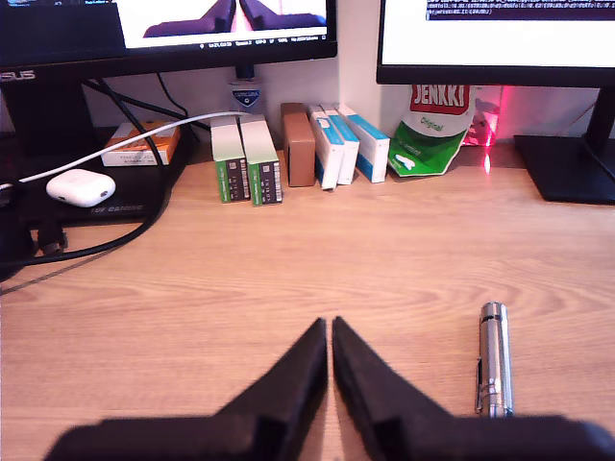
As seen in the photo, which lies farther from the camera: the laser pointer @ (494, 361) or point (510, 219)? As for the laser pointer @ (494, 361) and point (510, 219), the farther away is point (510, 219).
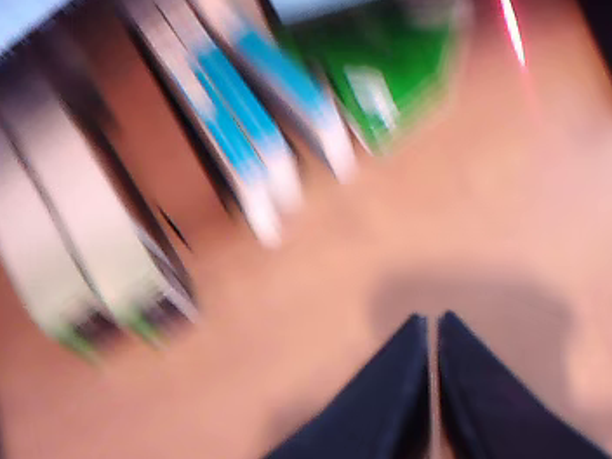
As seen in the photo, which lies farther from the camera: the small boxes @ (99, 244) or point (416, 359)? As for the small boxes @ (99, 244) and point (416, 359), the farther away is the small boxes @ (99, 244).
